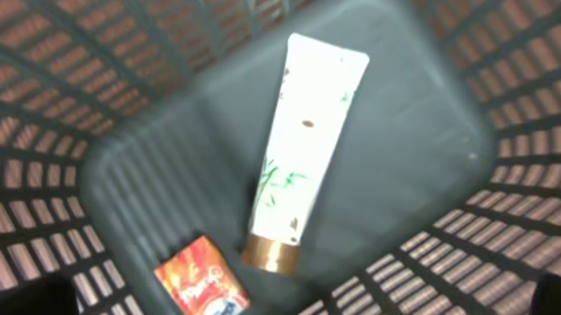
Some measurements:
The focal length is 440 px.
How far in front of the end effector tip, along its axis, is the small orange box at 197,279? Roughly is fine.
21 centimetres or so.

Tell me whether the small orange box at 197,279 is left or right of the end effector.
Confirmed: left.

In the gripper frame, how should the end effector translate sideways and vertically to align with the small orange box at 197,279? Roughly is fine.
Go 8 centimetres left and 19 centimetres down.

